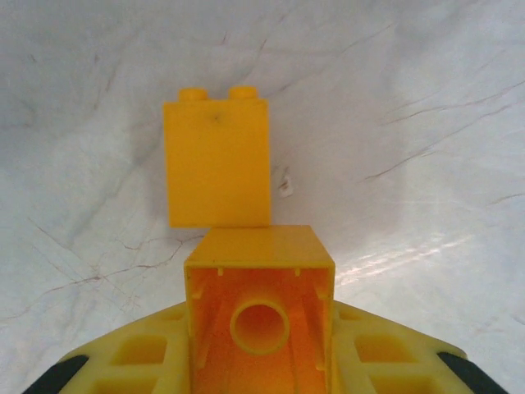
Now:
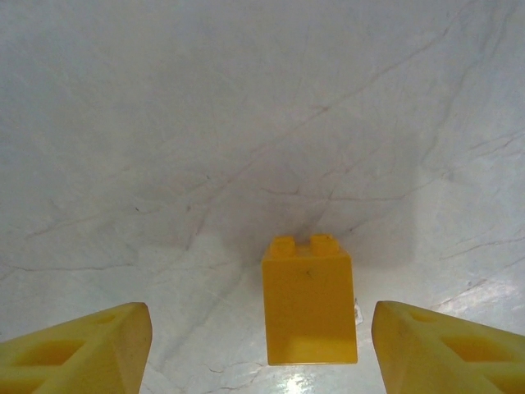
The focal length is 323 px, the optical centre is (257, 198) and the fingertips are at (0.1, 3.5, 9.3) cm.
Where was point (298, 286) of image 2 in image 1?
[205, 131]
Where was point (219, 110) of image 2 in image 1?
out of view
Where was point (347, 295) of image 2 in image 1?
[262, 145]
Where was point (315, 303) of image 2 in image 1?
[224, 151]
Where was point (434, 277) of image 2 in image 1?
[373, 146]
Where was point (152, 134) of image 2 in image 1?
out of view
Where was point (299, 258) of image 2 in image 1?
[207, 102]
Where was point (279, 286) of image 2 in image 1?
[183, 129]
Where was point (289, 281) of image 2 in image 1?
[195, 124]
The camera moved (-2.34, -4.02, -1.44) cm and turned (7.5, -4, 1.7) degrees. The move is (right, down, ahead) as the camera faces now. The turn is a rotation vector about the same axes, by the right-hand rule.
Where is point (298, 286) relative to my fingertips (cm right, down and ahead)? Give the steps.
Match in image 1: (205, 131)
Lens distortion: small
Without the rotation = (205, 131) rotated by (-7.5, 4, -1.7) degrees = (227, 176)
Parallax in y = 176 - 286 = -110 px
Pixels from centre = 176 - 198 = -22 px
Depth = (focal length * move down - pixels from centre * move ahead) / parallax = (323 * (-4.02) - (-22) * (-1.44)) / (-110) = (-1298.46 - 31.68) / (-110) = -1330.14 / (-110) = 12.1 cm
Right of the camera = (x - centre x) * depth / focal length = (298 - 257) * 12.1 / 323 = 1.5 cm
Down from the camera = (y - centre y) * depth / focal length = (286 - 198) * 12.1 / 323 = 3.3 cm
From the fingertips = (right, down, depth) - fingertips = (1.5, 3.3, 12.1) - (0.1, 3.5, 9.3) = (1.4, -0.2, 2.8) cm
Between the fingers? no
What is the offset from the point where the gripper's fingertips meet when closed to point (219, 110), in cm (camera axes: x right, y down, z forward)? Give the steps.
Match in image 1: out of view, so can't triangulate
Estimated depth ~ 14.7 cm
Right of the camera = (x - centre x) * depth / focal length = (219 - 257) * 14.7 / 323 = -1.7 cm
Down from the camera = (y - centre y) * depth / focal length = (110 - 198) * 14.7 / 323 = -4.0 cm
From the fingertips = (right, down, depth) - fingertips = (-1.7, -4.0, 14.7) - (0.1, 3.5, 9.3) = (-1.8, -7.5, 5.4) cm
Between the fingers? no
